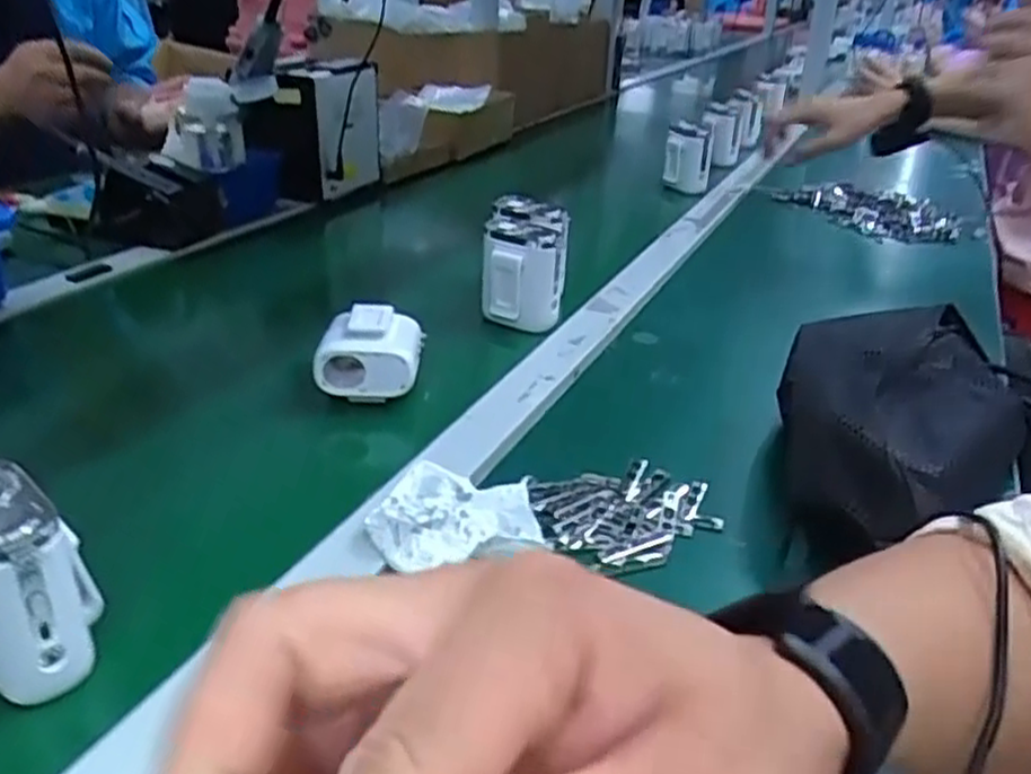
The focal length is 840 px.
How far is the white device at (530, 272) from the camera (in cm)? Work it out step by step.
Edges: (528, 197), (518, 330)
Actual size ≈ 11.7 cm
Size in the image = √((528 − 518)² + (330 − 197)²) = 133 px
Distance from the camera = focal length × actual size ÷ size in the image = 840 × 11.7 ÷ 133 = 73.9 cm
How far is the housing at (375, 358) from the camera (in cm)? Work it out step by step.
Edges: (314, 353), (421, 353)
Actual size ≈ 7.5 cm
Size in the image = 421 − 314 = 107 px
Distance from the camera = focal length × actual size ÷ size in the image = 840 × 7.5 ÷ 107 = 58.9 cm
